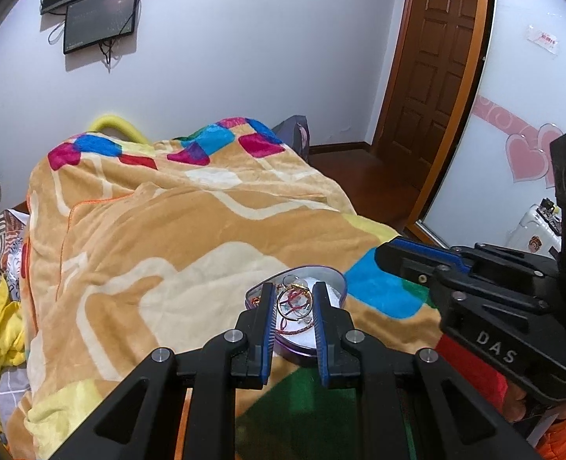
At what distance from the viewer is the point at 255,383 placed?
68 mm

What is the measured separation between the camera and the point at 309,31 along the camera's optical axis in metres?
1.137

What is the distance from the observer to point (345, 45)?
130.3 centimetres

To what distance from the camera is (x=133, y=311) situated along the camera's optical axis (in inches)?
8.05

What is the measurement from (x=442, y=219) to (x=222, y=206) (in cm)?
114.9

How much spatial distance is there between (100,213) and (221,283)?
293 mm

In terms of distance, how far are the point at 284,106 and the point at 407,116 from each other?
0.982 meters

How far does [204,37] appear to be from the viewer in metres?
0.918

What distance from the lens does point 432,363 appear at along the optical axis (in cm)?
6.0

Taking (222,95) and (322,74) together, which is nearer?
(222,95)

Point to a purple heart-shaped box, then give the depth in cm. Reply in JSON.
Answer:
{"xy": [336, 282], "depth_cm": 23.0}

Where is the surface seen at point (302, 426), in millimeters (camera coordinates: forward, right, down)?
(144, 13, 156)

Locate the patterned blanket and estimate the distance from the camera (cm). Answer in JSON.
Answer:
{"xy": [169, 228], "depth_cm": 27.7}

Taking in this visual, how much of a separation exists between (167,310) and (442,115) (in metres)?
1.881

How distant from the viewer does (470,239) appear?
911 mm

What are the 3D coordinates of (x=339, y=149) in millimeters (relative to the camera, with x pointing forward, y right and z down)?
(1977, 483, -700)

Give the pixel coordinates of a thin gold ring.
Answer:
(290,305)

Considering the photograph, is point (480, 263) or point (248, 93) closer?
point (480, 263)

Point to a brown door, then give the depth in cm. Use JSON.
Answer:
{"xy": [436, 70], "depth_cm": 118.1}

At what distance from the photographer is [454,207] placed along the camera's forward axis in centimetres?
95.8

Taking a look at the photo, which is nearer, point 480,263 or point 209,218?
point 480,263
